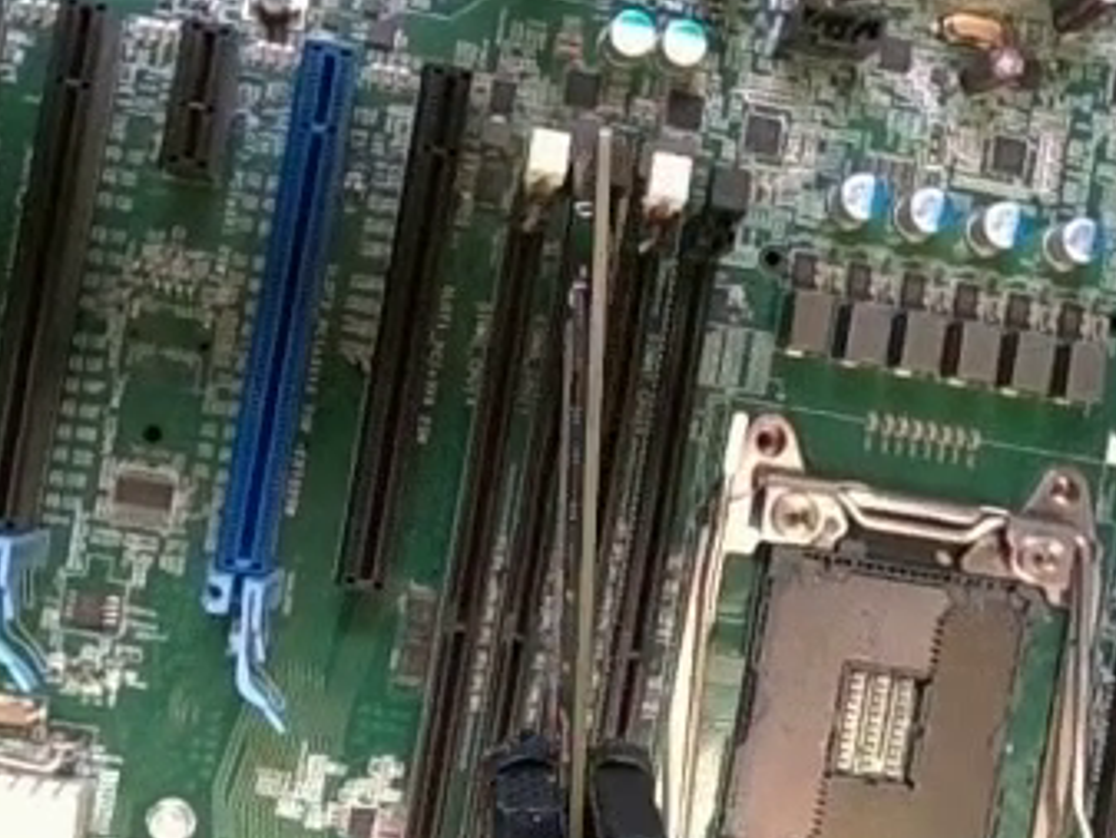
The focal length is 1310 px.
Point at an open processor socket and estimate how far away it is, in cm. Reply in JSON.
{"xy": [879, 713], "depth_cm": 23.4}
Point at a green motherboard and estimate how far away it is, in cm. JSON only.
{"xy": [150, 515], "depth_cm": 22.5}
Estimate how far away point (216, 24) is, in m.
0.215
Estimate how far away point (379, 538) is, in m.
0.221
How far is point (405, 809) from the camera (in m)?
0.228
